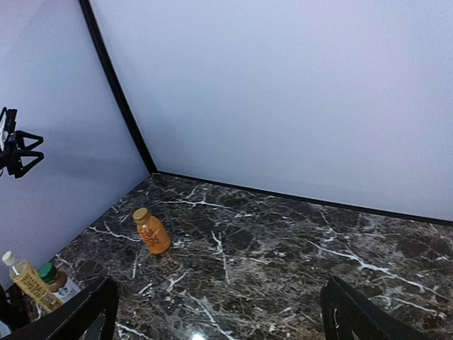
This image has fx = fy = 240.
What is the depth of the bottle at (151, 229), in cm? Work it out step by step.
Actual span ≈ 6.0 cm
Edge pixels: (140, 237), (161, 223)
Apparent span = sqrt((161 - 140)^2 + (237 - 223)^2) = 25 px
Distance from the camera = focal length * actual span / apparent span = 240 * 6.0 / 25 = 57.6 cm
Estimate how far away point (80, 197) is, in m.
0.790
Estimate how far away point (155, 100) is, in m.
0.773
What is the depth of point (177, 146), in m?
0.839
